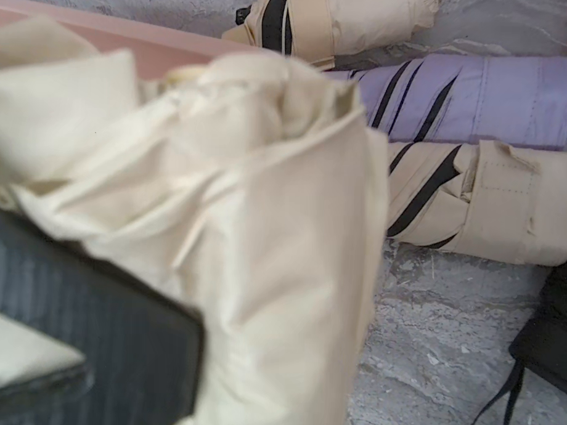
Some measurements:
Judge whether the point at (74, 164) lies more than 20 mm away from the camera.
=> Yes.
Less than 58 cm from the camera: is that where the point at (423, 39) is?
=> Yes.
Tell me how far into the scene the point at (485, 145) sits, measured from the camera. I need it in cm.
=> From the viewpoint of this photo, the point at (485, 145) is 29 cm away.
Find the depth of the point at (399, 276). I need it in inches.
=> From where the picture was taken, the point at (399, 276) is about 12 in away.
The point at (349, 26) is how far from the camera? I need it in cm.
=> Relative to the camera, the point at (349, 26) sits at a depth of 35 cm.
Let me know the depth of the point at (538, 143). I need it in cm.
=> The point at (538, 143) has a depth from the camera of 31 cm.
